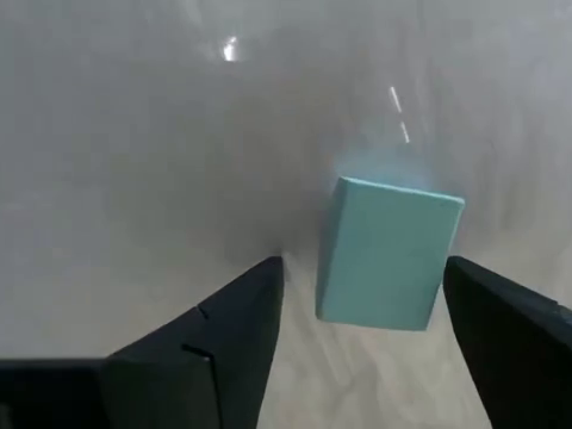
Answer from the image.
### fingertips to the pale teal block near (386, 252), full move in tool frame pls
Right by 0.2 centimeters; up by 1.3 centimeters; back by 0.9 centimeters

